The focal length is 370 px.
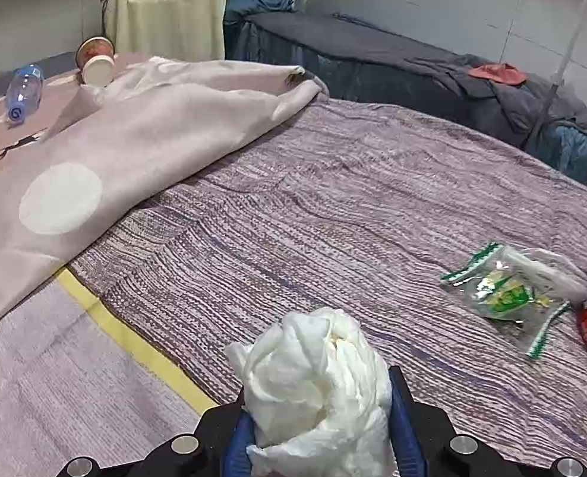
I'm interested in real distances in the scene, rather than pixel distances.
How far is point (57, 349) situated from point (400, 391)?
0.594 ft

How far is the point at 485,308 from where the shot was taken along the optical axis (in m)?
0.196

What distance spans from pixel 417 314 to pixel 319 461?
13.4cm

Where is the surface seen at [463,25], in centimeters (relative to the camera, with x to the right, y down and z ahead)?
(72.6, -100.0, 132.3)

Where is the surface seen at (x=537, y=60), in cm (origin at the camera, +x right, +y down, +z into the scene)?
(90.6, -73.2, 105.6)

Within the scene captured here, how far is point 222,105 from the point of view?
1.169 feet

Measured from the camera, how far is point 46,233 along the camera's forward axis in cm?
21.8

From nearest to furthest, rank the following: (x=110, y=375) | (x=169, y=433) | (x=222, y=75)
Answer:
(x=169, y=433) → (x=110, y=375) → (x=222, y=75)

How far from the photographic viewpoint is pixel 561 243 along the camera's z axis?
0.844 feet

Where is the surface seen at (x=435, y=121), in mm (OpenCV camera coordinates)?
(191, -167, 462)

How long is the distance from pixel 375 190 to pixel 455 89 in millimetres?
551

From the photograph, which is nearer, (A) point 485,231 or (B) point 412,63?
(A) point 485,231

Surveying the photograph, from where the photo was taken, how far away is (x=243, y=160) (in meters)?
0.351

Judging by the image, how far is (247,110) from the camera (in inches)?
14.81

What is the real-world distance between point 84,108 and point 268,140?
8.00 inches

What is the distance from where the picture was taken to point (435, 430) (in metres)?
0.076

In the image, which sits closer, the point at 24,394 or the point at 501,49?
the point at 24,394

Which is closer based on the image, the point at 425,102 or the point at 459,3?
the point at 425,102

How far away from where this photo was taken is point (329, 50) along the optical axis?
1.101 metres

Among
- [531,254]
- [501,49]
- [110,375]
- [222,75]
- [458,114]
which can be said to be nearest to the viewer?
[110,375]

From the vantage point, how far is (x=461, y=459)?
0.202ft

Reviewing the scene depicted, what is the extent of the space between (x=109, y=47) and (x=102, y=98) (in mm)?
438

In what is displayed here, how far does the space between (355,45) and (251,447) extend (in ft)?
3.923
